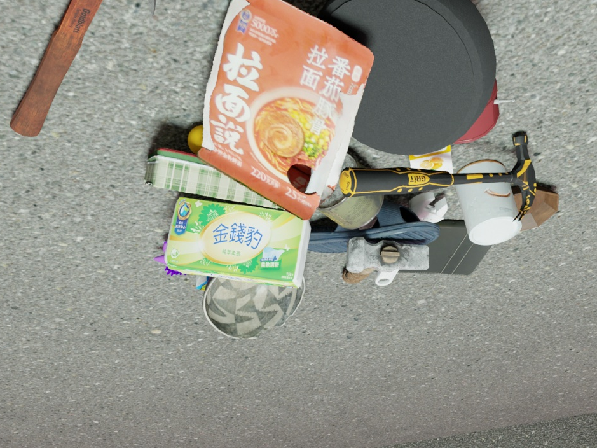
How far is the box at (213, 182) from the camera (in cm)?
77.8
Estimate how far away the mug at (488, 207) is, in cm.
89.3
